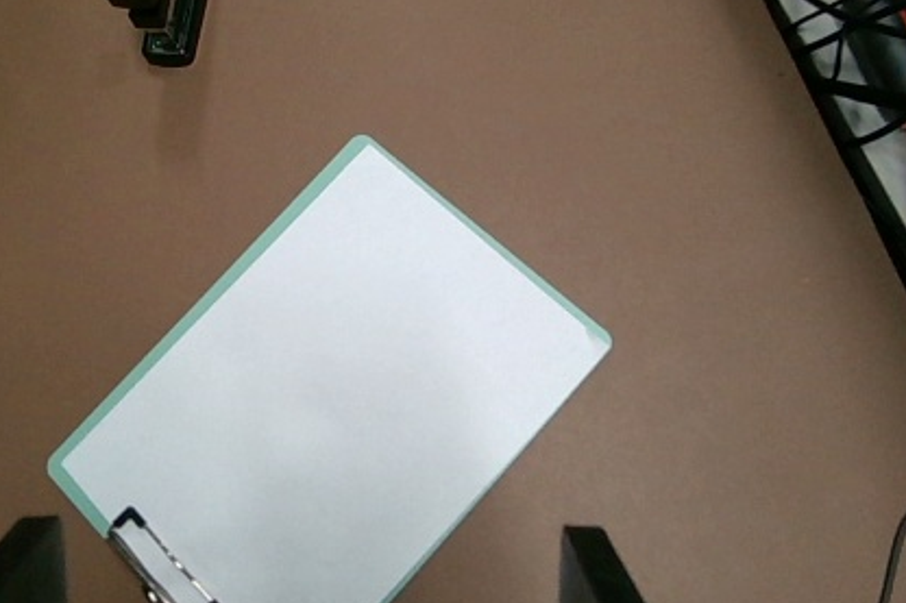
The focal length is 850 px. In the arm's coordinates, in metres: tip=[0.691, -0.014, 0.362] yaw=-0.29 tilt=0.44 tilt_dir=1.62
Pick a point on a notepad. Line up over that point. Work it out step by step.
Notepad: at (286, 460)
Going straight down, the gripper lands at: (448, 509)
Error right in the picture ≈ -0.101 m
Error up in the picture ≈ 0.031 m
Picture right, in the arm's axes = (cos(yaw), sin(yaw)) = (cos(-0.29), sin(-0.29)) = (0.958, -0.286)
Picture up, in the arm's axes = (-sin(yaw), cos(yaw)) = (0.286, 0.958)
Move = error right × picture right + error up × picture up = -0.101 × (0.958, -0.286) + 0.031 × (0.286, 0.958) = (-0.088, 0.059) m
Target = tip + move = (0.691, -0.014) + (-0.088, 0.059) = (0.603, 0.045) m
Length of the move = √((-0.088)² + 0.059²) = 0.106 m
Lined up before the move (within 0.02 m)? 0.106 ≥ 0.02, so no
